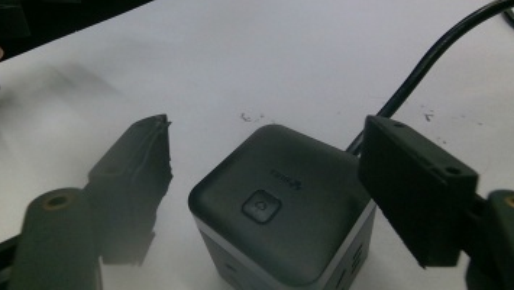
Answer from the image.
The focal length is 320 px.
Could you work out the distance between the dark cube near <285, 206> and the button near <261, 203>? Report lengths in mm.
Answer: 9 mm
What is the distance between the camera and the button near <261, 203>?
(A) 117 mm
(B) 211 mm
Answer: A
